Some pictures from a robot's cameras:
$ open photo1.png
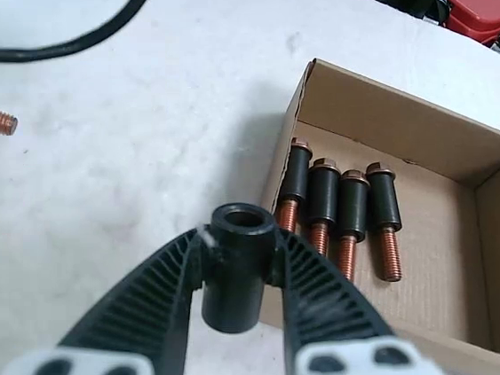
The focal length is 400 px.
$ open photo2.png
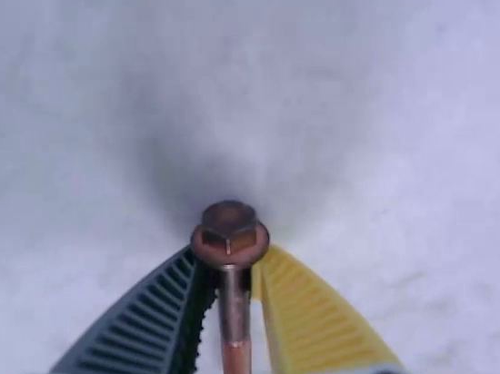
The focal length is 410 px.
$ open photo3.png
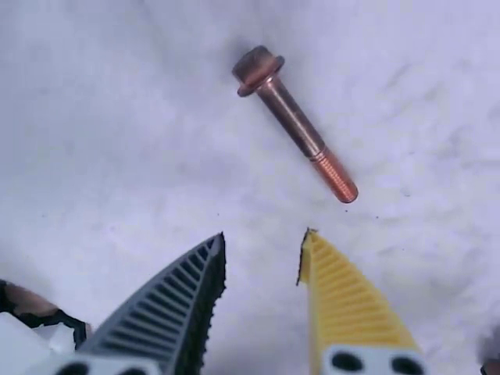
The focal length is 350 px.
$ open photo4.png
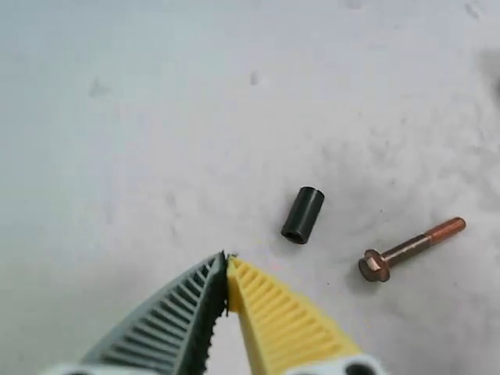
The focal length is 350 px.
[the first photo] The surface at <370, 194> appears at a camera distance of 24 centimetres.
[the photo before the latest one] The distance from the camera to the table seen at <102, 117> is 15 centimetres.
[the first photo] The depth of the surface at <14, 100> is 23 centimetres.
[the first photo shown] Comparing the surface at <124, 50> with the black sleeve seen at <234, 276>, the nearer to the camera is the black sleeve seen at <234, 276>.
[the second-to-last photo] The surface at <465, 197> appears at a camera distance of 16 centimetres.
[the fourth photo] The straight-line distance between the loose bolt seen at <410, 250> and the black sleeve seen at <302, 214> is 6 centimetres.
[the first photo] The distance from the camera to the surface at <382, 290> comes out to 22 centimetres.
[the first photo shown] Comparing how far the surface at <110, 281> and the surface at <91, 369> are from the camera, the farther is the surface at <110, 281>.
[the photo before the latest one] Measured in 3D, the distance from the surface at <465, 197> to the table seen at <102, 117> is 16 centimetres.
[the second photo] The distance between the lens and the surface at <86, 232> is 12 centimetres.
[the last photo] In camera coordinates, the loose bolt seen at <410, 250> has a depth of 20 centimetres.
